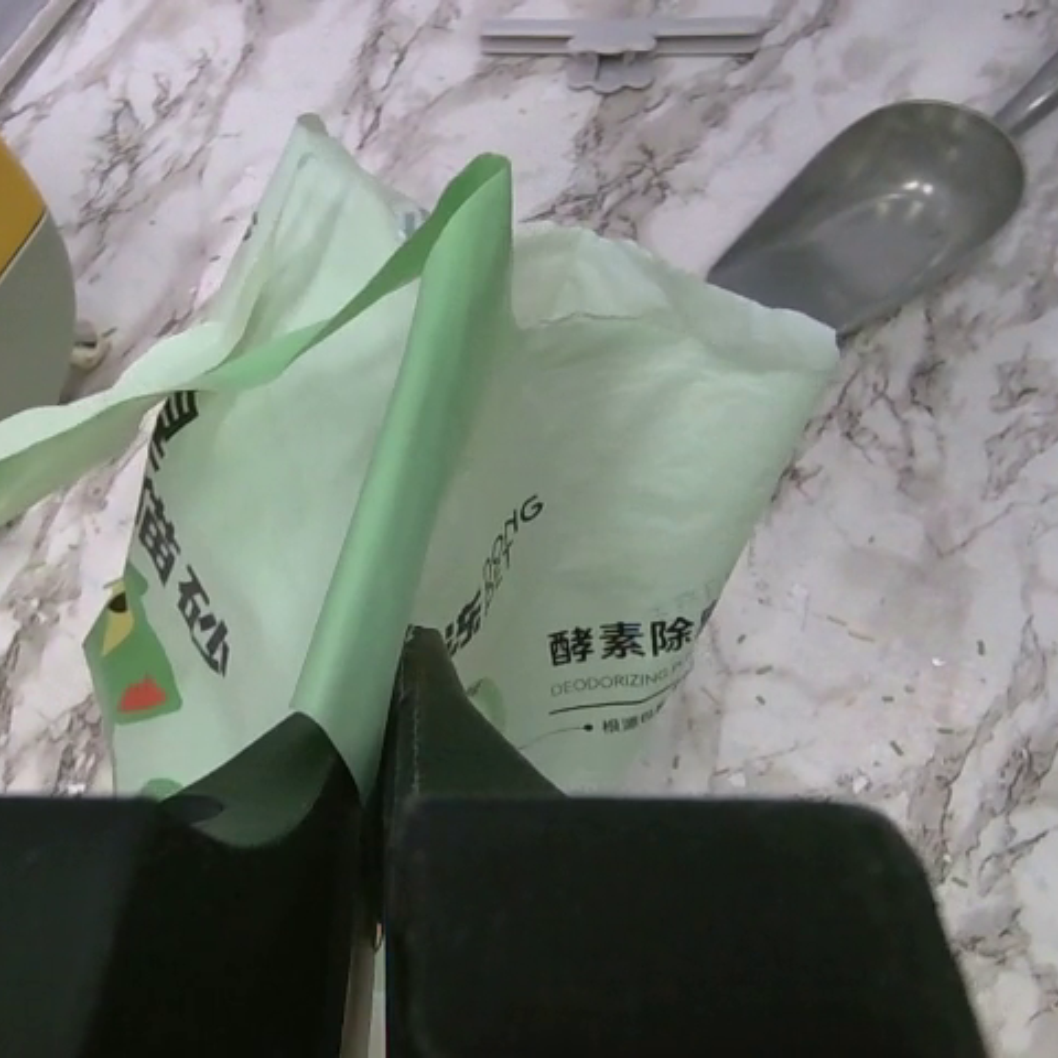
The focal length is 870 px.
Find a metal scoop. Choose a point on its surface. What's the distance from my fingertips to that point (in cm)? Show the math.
Where the fingertips would meet: pixel (395, 648), depth ≈ 14.9 cm
Metal scoop: pixel (918, 186), depth ≈ 40.5 cm
Forward = object depth - fingertip depth = 40.5 - 14.9 = 25.6 cm
Right of the fingertips ≈ 23.4 cm
Down from the fingertips ≈ -18.6 cm
Straight-line distance = sqrt(forward^2 + right^2 + down^2) = sqrt(25.6^2 + 23.4^2 + (-18.6)^2) = 39.4 cm
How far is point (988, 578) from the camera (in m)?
0.351
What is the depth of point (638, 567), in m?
0.195
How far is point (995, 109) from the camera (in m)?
0.413
